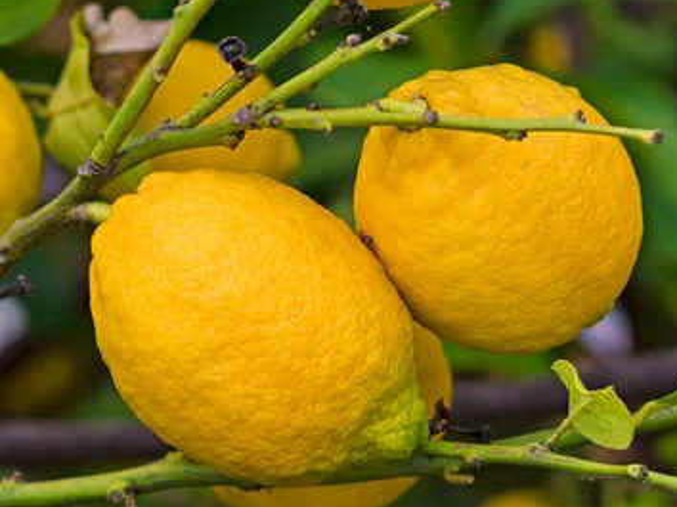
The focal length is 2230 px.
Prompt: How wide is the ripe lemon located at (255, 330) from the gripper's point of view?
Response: 6.3cm.

